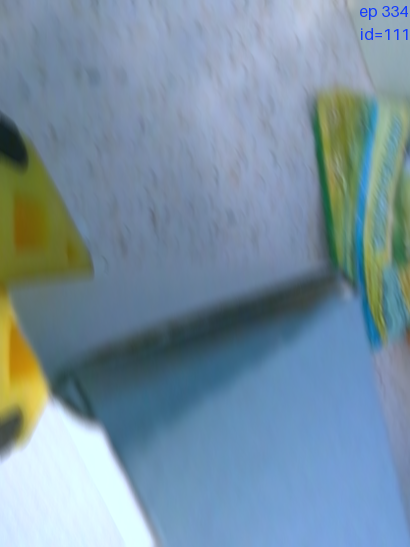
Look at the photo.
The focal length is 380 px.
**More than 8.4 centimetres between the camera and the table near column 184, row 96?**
Yes.

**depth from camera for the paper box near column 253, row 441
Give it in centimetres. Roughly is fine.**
~5 centimetres.

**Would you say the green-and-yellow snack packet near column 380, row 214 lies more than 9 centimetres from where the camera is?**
Yes.

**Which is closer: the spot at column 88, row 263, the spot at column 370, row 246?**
The spot at column 88, row 263.

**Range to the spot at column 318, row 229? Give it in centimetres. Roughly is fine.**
~21 centimetres.

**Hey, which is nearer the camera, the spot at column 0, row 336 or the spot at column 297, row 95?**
The spot at column 0, row 336.

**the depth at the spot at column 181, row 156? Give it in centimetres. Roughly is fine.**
~18 centimetres.

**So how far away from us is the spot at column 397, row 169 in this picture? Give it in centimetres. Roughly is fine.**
~19 centimetres.

